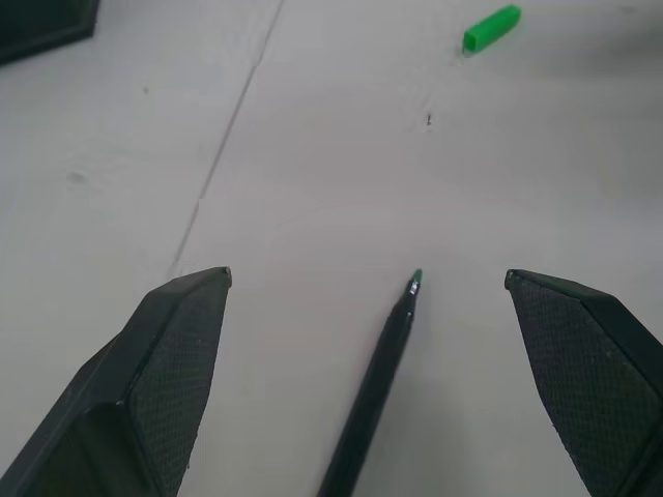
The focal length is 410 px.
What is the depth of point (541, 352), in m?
0.087
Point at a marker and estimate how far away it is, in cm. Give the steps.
Position in the image: (371, 398)
Edge pixels: (362, 380), (389, 391)
Apparent size = √((389 − 362)² + (391 − 380)²) = 29 px
Physical size ≈ 1.1 cm
Distance from the camera = focal length × physical size ÷ apparent size = 410 × 1.1 ÷ 29 = 15.6 cm
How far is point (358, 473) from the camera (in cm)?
13.7
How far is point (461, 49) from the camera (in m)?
0.243
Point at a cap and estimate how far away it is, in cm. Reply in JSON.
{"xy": [491, 28], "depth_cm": 22.8}
